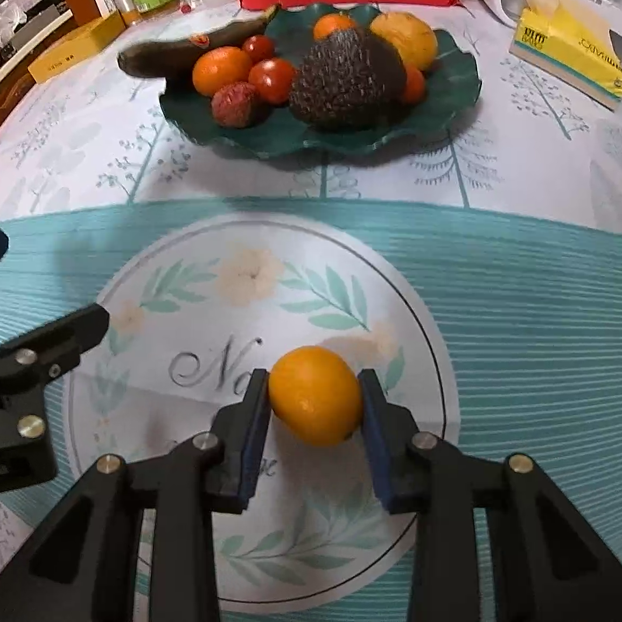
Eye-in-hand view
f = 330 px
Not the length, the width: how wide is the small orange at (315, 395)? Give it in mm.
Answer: 37
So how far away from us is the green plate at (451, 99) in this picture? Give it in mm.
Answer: 172
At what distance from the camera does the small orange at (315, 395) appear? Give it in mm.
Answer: 102
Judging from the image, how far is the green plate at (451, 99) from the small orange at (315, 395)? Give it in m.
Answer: 0.193
